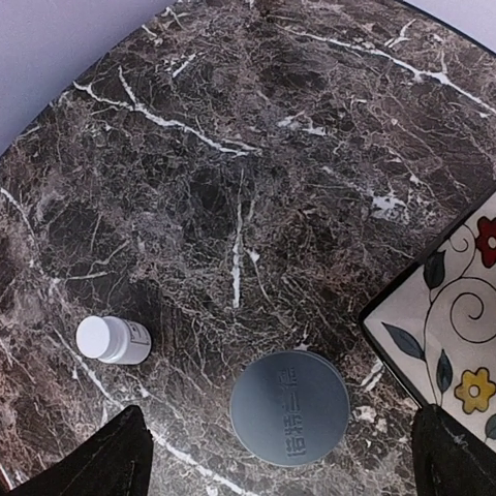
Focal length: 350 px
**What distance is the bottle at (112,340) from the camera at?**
206 millimeters

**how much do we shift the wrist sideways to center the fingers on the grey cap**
3 millimeters right

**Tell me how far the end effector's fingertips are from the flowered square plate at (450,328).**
182 millimeters

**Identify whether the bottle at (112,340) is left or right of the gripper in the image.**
left

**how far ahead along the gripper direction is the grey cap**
36 millimeters

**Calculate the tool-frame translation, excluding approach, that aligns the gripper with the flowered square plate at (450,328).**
120 millimeters right, 63 millimeters down

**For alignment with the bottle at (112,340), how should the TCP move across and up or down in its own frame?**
110 millimeters left, 55 millimeters down

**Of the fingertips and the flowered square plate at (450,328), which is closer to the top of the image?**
the flowered square plate at (450,328)

